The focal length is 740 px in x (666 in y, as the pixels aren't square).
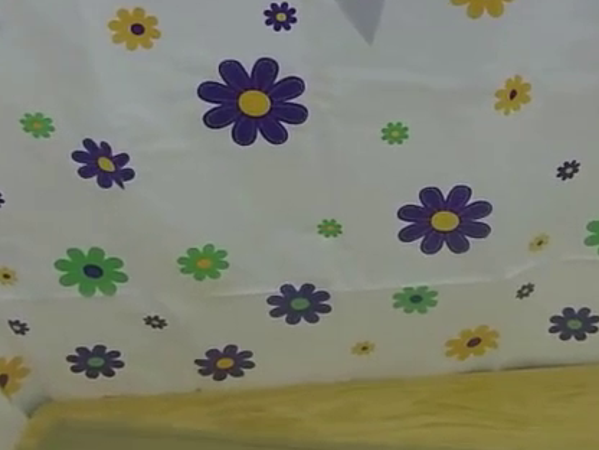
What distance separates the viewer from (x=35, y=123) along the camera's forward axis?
0.72 meters

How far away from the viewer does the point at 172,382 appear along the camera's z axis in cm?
94.9

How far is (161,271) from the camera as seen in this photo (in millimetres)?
826

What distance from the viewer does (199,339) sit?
893 millimetres

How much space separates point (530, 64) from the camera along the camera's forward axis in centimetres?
65.3

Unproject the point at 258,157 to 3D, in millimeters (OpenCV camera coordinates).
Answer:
(-38, -73, 730)

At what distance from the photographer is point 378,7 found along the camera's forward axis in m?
0.63

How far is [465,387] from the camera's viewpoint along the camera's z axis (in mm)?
907

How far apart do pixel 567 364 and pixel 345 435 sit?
0.31 meters

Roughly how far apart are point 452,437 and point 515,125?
40.7 centimetres

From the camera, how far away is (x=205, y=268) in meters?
0.81

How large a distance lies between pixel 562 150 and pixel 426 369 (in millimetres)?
373

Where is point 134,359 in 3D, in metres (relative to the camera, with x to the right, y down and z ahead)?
(-0.194, 0.180, 0.926)

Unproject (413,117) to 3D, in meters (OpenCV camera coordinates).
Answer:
(0.109, -0.114, 0.689)

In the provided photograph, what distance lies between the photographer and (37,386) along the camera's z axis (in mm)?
978

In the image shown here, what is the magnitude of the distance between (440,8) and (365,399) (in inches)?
21.08
